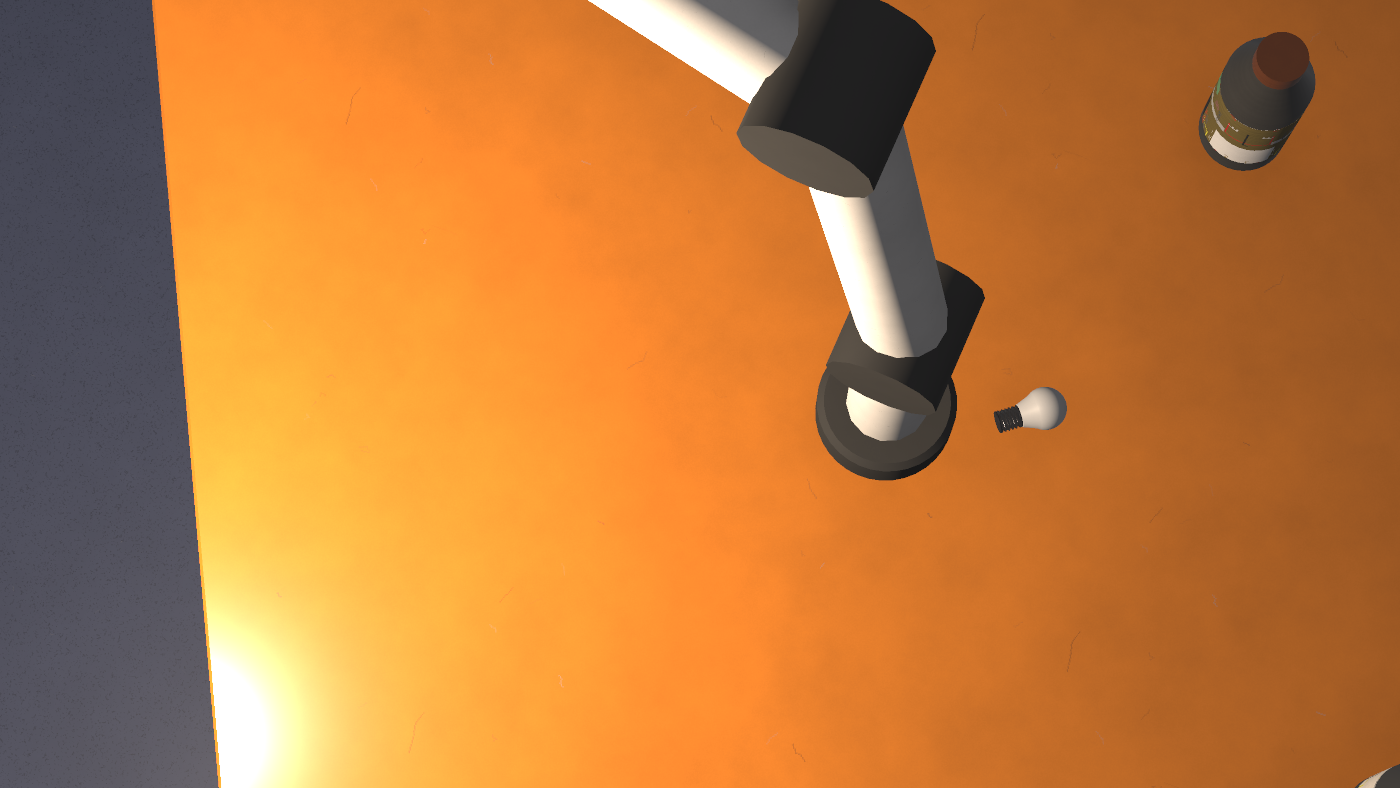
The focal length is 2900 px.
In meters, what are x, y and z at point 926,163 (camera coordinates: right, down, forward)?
(0.138, -0.140, 1.764)

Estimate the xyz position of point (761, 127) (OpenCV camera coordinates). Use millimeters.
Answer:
(25, -110, 1200)

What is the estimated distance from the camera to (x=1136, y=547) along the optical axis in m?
1.71

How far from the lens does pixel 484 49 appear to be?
1.78 m

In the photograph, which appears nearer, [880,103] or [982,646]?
[880,103]

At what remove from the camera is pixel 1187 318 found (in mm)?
1741

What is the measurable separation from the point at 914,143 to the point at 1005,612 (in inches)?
11.52

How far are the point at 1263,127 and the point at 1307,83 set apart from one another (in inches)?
1.42

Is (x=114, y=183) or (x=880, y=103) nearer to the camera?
(x=880, y=103)

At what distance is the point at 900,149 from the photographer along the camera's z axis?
1266 millimetres

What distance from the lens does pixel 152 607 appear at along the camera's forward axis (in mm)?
2544

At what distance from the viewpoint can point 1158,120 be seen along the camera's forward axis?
177.0 centimetres

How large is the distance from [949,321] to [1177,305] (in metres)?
0.28

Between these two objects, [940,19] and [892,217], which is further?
[940,19]

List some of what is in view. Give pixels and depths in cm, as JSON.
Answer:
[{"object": "bottle", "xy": [1257, 101], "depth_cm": 166.4}]

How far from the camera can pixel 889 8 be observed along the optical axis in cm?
120.3

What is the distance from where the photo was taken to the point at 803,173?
123.5 centimetres

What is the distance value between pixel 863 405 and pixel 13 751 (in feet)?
3.80
